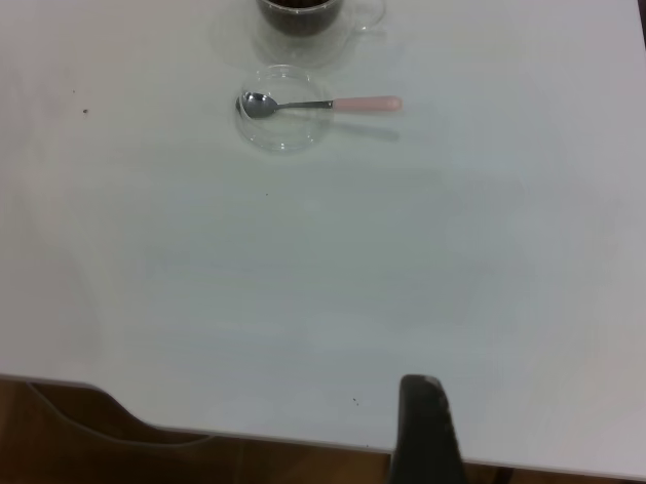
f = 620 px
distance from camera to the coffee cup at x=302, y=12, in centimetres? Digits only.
51.7
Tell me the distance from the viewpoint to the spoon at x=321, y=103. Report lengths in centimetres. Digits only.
56.7
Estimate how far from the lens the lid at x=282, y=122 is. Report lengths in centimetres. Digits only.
56.2
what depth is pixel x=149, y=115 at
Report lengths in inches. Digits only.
22.2
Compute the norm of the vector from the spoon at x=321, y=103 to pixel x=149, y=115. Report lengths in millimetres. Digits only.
155
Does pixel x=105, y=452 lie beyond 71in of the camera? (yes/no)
no
